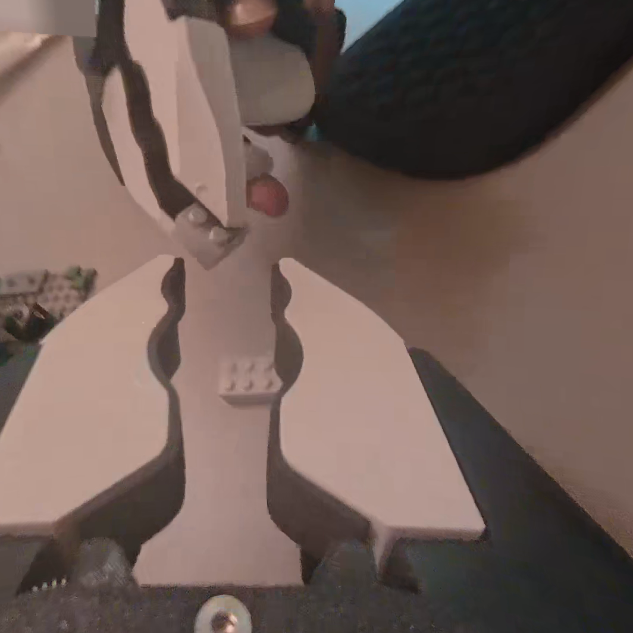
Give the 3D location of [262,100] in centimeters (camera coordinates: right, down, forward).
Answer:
(-1.8, -6.7, 14.5)

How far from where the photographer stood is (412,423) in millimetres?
83

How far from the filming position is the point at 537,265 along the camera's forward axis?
21.1cm

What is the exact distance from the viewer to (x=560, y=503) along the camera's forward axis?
0.075 meters

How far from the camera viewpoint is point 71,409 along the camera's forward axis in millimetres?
73

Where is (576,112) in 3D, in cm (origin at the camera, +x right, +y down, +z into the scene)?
(11.9, -9.7, 24.8)

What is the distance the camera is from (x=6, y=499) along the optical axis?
5.9cm

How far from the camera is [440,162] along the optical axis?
23.8 cm

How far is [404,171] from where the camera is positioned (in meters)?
0.248

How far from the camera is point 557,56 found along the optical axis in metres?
0.242

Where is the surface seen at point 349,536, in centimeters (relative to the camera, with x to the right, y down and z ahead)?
(0.4, 3.0, 6.9)

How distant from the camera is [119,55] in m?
0.164
